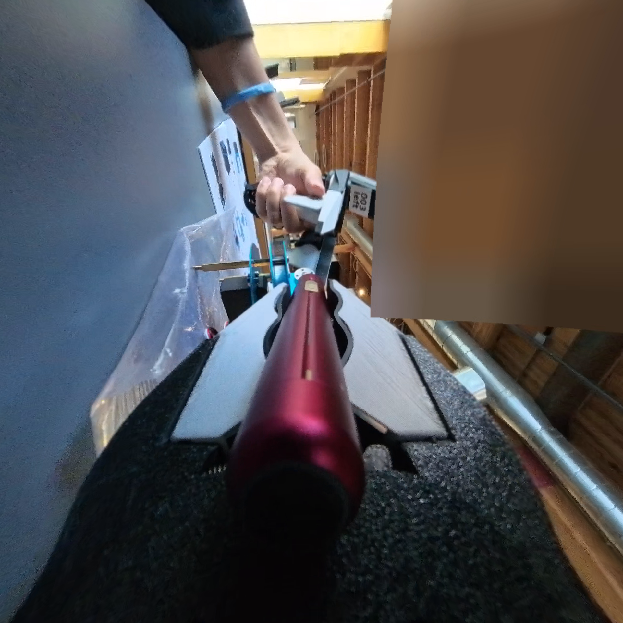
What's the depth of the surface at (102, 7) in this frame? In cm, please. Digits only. 12.9
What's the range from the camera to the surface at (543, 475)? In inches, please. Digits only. 92.2
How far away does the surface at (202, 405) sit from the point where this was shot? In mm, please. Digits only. 70
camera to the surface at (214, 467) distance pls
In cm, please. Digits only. 6.0
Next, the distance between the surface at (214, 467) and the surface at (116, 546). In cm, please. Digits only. 2.0
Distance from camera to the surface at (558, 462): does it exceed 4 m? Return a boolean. false
